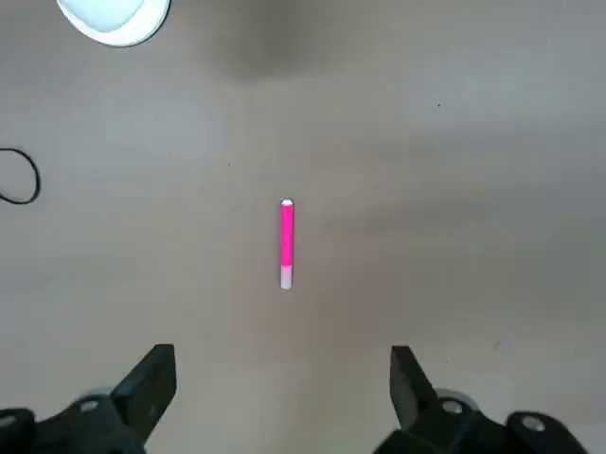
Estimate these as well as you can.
What's the camera's distance to the pink pen at 287,244? I need it in inches. Around 21.2 inches
What's the camera's distance to the spot at pixel 413,91? I need it in inches. Around 19.6 inches
What's the camera's distance to the spot at pixel 457,168? I need it in inches. Around 20.7 inches
What's the camera's distance to the spot at pixel 157,162? I need it in inches. Around 20.0 inches
What's the camera's distance to the spot at pixel 311,162? I need it in inches. Around 20.3 inches
What's the camera's distance to the spot at pixel 582,110? I need it in inches. Around 20.2 inches
Determine whether the spot at pixel 349,305 is positioned farther from the camera than the spot at pixel 309,26. Return a boolean. True
